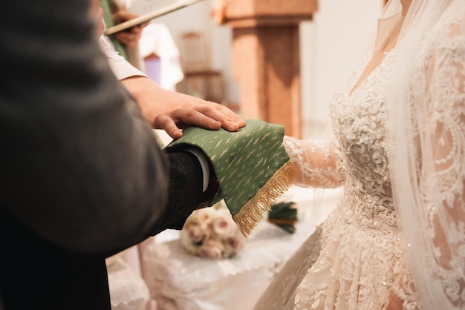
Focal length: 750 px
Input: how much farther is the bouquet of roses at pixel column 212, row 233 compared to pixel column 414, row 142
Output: 100cm.
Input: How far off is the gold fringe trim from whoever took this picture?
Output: 126cm.
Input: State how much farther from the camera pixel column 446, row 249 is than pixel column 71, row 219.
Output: 29cm.
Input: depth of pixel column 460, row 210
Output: 116cm.
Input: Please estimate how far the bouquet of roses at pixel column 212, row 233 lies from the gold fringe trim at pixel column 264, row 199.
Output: 99cm.
